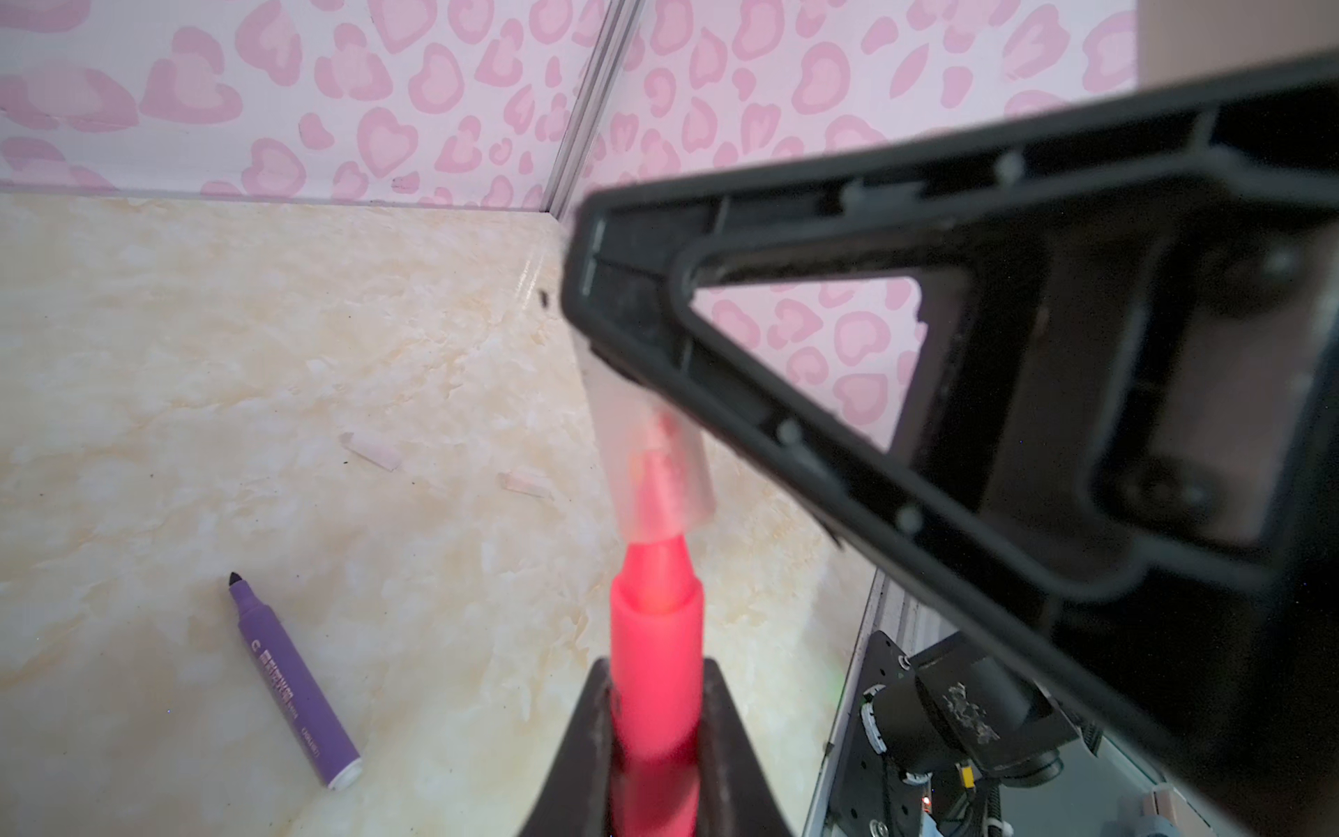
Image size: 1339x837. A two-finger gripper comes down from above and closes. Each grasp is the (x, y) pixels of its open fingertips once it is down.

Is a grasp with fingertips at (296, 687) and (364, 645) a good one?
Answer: No

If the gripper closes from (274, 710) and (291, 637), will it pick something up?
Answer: No

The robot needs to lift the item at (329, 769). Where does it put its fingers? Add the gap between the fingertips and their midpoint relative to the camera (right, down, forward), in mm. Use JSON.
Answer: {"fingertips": [[242, 704], [325, 651]], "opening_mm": 38, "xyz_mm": [-193, 128, 247]}

